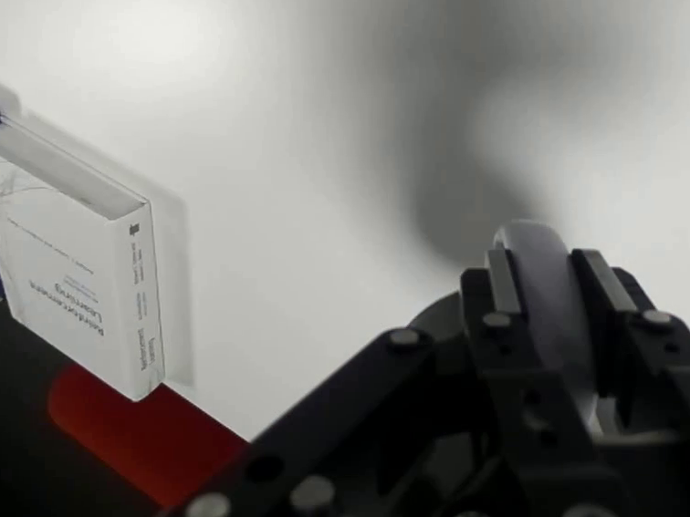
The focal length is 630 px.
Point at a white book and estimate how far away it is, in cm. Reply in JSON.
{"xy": [68, 222], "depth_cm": 52.0}
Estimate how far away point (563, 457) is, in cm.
8.3
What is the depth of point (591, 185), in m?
0.316
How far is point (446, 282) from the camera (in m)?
0.394
